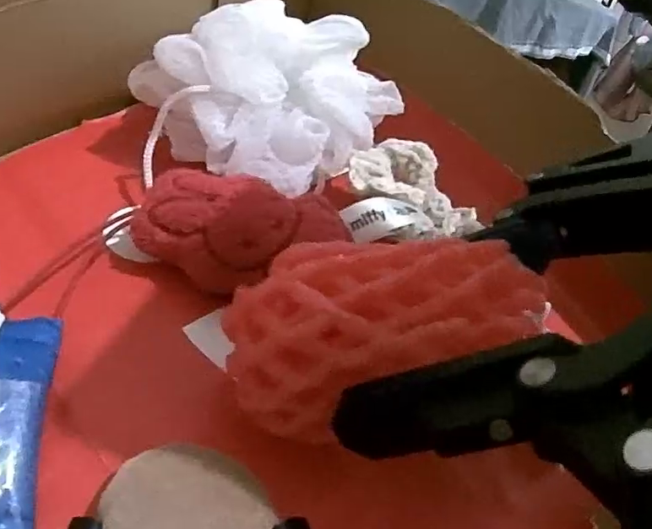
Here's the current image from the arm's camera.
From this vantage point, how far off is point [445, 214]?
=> Depth: 191 mm.
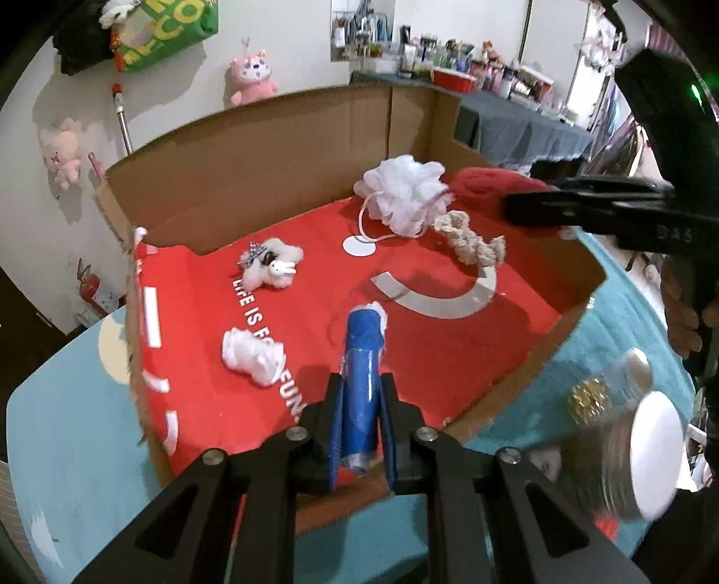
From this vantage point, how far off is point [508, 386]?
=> Depth: 167 mm.
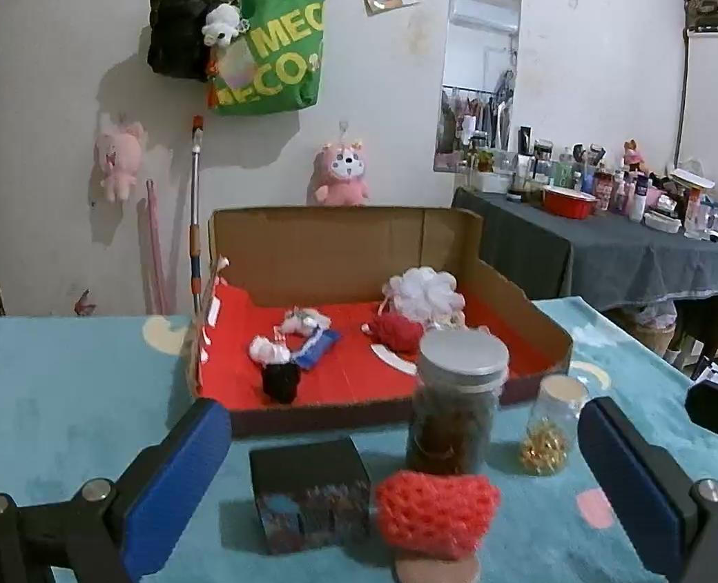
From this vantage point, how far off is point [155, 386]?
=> Depth: 397 mm.
